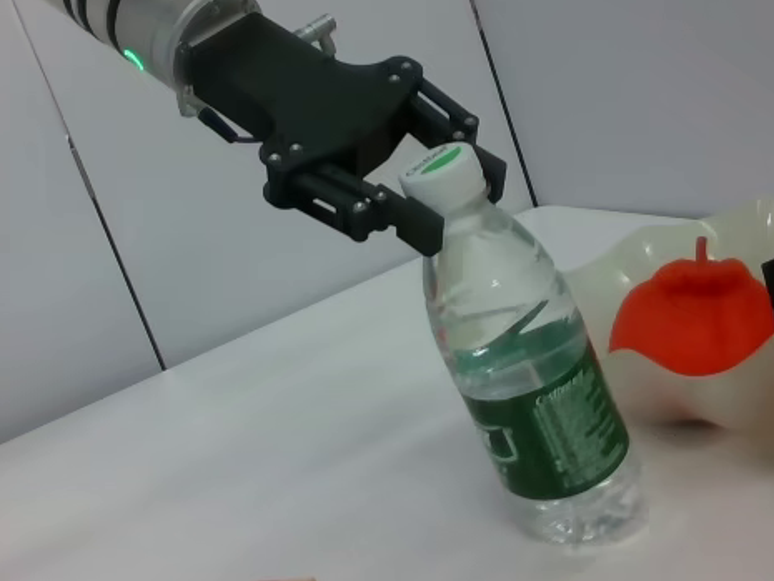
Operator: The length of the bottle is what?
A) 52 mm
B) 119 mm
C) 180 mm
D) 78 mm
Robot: C
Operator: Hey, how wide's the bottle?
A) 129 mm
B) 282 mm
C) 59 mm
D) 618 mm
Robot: C
